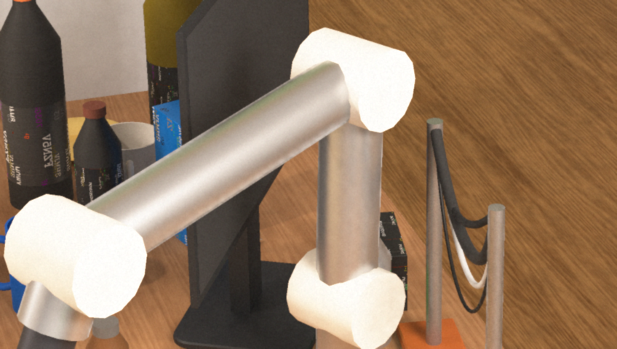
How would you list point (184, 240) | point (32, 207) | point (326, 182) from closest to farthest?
point (32, 207)
point (326, 182)
point (184, 240)

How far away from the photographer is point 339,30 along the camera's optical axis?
513.2cm

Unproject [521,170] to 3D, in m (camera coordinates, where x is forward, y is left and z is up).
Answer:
(4.331, -0.475, 0.009)

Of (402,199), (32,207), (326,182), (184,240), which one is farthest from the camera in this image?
(402,199)

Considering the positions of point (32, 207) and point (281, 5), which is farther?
point (281, 5)

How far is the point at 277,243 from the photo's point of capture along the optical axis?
2.55 m

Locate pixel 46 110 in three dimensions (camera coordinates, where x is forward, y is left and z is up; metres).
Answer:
(2.589, 0.350, 0.086)

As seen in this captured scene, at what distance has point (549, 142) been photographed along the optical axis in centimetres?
446.1

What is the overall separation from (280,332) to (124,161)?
0.40 m

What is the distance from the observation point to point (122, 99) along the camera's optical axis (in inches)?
117.85

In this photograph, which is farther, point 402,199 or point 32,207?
point 402,199

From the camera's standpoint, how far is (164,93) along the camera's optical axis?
8.919ft

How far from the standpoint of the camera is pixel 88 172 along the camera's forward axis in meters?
2.51

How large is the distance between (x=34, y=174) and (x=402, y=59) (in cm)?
79.2

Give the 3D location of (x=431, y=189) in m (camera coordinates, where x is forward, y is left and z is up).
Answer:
(2.188, -0.139, -0.017)

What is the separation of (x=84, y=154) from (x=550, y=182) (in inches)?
76.99

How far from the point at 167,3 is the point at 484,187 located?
171.2 centimetres

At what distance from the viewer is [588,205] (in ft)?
13.67

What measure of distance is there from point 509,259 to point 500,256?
81.36 inches

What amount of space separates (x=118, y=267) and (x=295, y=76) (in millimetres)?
335

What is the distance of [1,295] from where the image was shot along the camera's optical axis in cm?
243.9

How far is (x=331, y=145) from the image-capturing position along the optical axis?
2020 millimetres

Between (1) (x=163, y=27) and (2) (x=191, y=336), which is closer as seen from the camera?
(2) (x=191, y=336)
